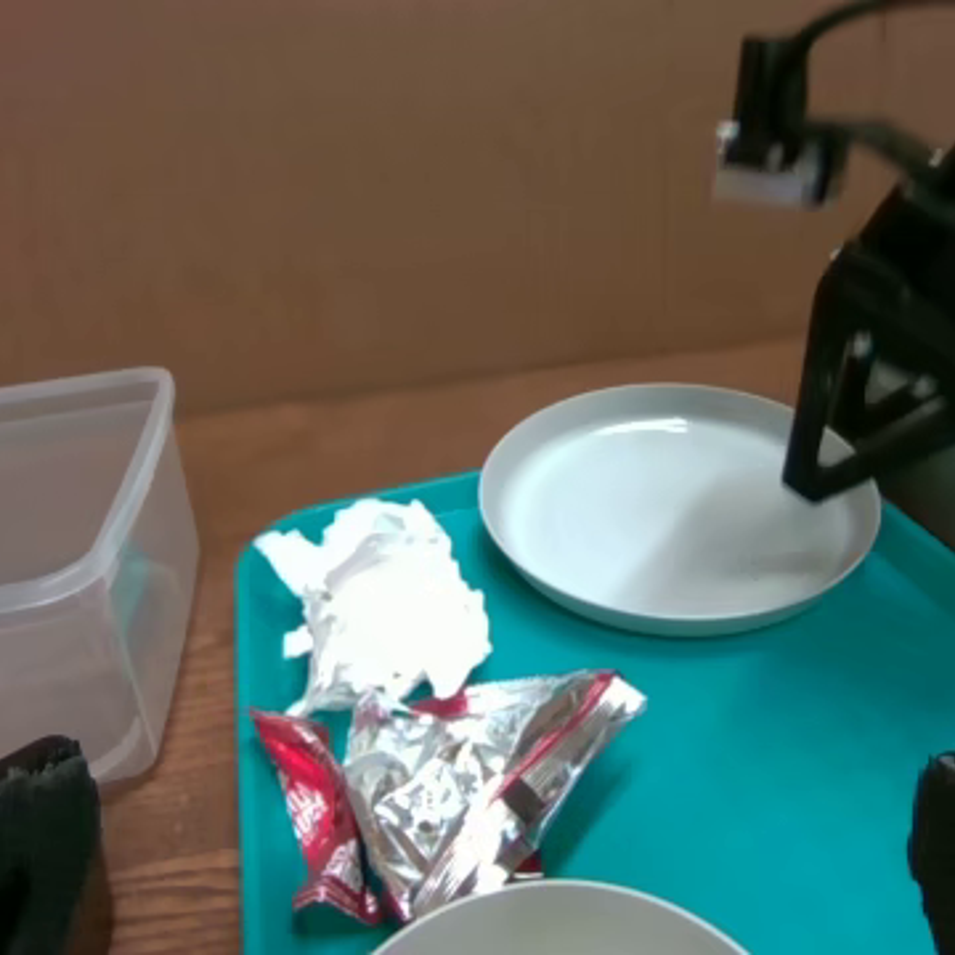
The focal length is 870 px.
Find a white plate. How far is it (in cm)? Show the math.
Position in the image: (648, 521)
Endpoints: (484, 510), (879, 510)
Size in pixels = 879 - 484 = 395 px
Actual size ≈ 18.8 cm
Depth = focal length · actual size / size in pixels = 870 · 18.8 / 395 = 41.4 cm
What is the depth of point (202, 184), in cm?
54.6
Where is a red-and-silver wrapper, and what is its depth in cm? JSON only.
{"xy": [465, 767], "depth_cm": 27.4}
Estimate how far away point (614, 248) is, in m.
0.596
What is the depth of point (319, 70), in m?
0.523
